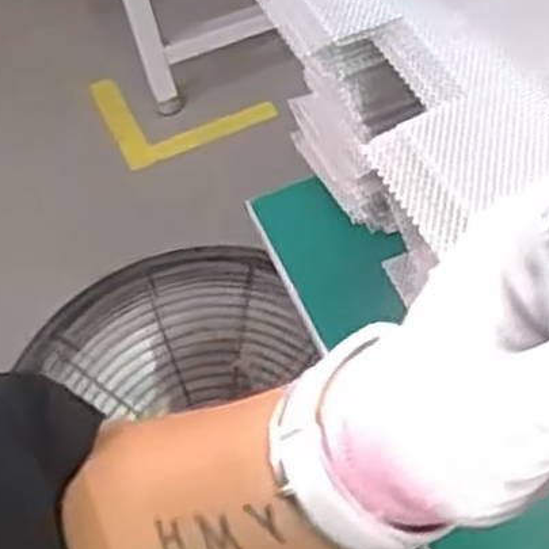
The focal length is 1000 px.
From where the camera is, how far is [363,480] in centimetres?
28.4

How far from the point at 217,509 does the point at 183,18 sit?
153.7 centimetres

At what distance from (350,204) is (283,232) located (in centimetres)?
8.1

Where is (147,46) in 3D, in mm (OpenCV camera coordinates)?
(-230, -416, 1846)

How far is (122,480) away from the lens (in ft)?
1.224

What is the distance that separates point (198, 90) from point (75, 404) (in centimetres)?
147.3

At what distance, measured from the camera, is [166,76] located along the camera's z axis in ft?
6.157

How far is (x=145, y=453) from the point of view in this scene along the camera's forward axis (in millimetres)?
376

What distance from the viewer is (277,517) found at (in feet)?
1.046

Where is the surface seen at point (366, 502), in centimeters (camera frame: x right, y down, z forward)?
(2.7, 6.3, 29.0)

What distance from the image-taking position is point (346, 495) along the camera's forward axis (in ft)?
0.968

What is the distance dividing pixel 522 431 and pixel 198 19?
1.633 meters

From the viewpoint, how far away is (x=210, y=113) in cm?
180.2

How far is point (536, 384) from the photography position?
0.698ft

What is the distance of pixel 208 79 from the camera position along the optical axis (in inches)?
71.20

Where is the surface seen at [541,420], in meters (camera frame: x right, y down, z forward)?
(0.055, 0.030, 0.207)

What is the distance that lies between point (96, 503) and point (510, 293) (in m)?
0.202
